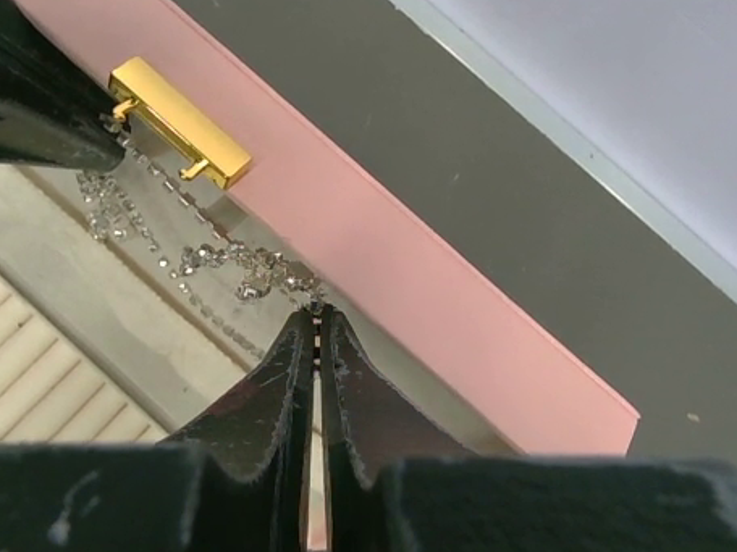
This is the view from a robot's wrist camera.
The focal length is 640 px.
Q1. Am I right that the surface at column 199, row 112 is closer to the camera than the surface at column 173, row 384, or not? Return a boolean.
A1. true

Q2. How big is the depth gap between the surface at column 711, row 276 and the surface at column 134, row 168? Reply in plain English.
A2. The additional distance from the camera to the surface at column 711, row 276, beyond the surface at column 134, row 168, is 30.2 cm.

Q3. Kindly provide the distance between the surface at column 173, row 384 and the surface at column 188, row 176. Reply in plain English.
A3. distance from the surface at column 173, row 384 to the surface at column 188, row 176 is roughly 16.5 cm

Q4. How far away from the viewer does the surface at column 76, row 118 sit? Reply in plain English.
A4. The depth of the surface at column 76, row 118 is 13.9 cm.

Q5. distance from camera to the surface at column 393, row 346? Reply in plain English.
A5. The estimated depth of the surface at column 393, row 346 from the camera is 13.5 cm.

